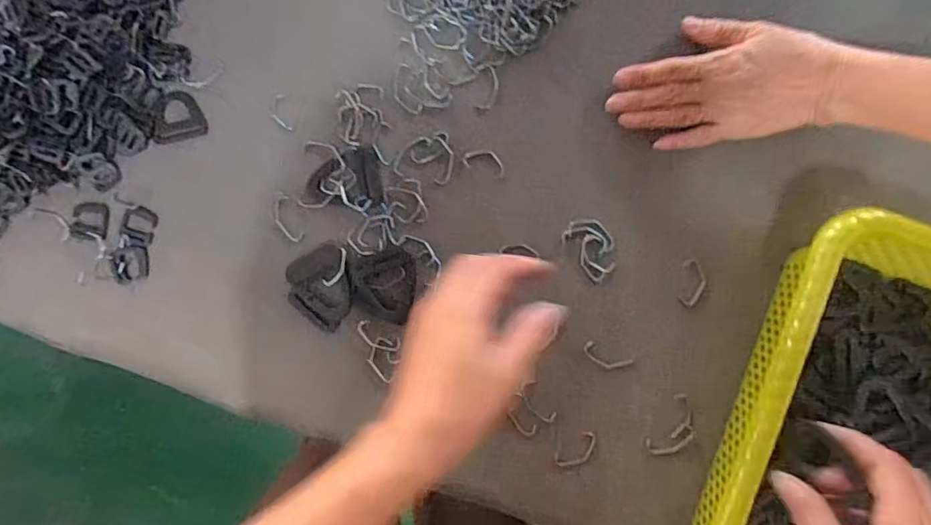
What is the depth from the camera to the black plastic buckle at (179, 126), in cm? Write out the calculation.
Opposite edges: (155, 123), (208, 123)
Real size across the view ≈ 4.5 cm
Size in pixels = 208 − 155 = 53 px
Focal length ≈ 530 px
Depth = focal length × real size ÷ size in pixels = 530 × 4.5 ÷ 53 = 45.0 cm
